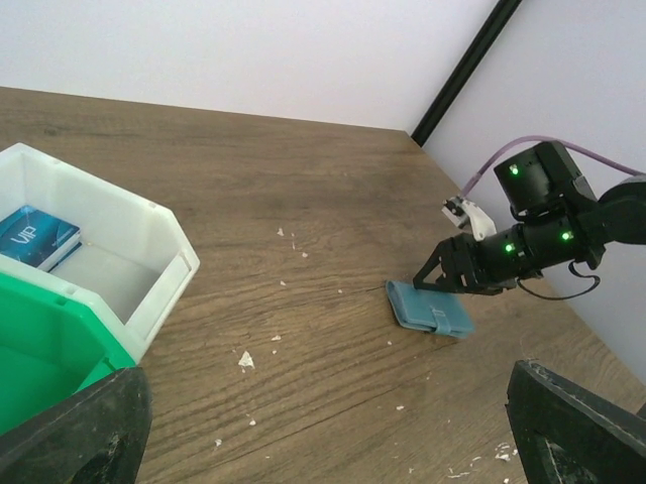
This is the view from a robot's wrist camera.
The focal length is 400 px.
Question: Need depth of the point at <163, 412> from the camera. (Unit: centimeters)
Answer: 31.5 cm.

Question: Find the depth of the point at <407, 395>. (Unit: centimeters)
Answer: 42.6 cm.

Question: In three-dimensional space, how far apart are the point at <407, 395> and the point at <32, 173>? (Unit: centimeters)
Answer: 42.1 cm.

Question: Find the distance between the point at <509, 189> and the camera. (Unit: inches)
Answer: 16.5 in.

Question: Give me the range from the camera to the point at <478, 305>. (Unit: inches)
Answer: 23.4 in.

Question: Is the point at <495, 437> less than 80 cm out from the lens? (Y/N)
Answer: Y.

